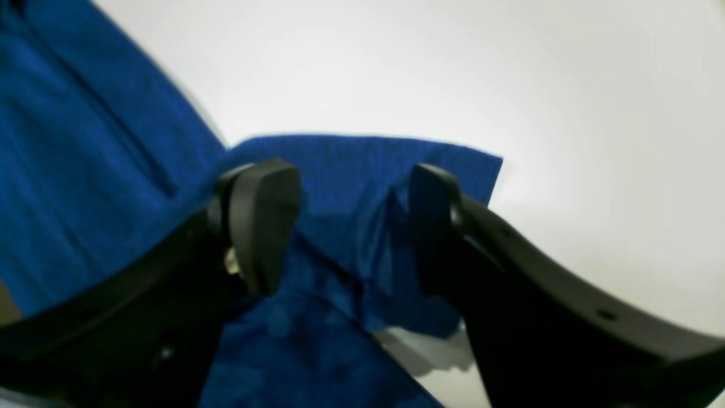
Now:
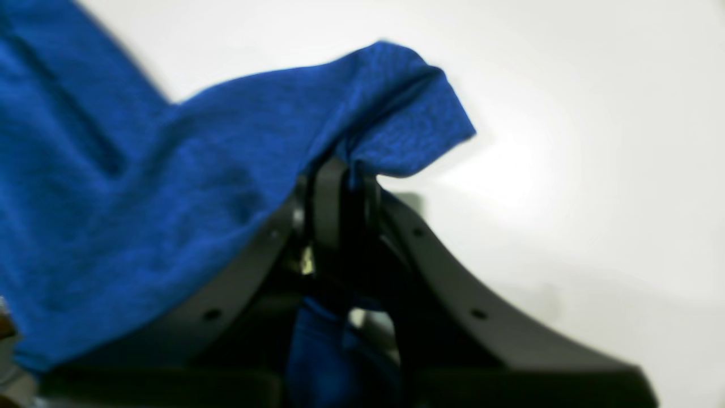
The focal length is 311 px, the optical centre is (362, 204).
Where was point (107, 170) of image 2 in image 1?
[161, 188]
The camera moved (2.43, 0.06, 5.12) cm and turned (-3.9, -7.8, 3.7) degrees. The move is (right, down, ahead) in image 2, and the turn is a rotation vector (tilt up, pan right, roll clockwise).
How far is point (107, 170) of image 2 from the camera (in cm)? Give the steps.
Same point in image 1: (161, 188)
Lens distortion: small
Without the rotation = (161, 188) rotated by (3.9, 7.8, -3.7) degrees = (215, 179)
Disparity in x = 215 - 107 = 108 px
Pixels from centre = 215 - 362 = -147 px
Depth = (focal length * move right - pixels from centre * move ahead) / disparity = (311 * 2.43 - (-147) * 5.12) / 108 = (755.73 - (-752.64)) / 108 = 1508.37 / 108 = 14.0 cm
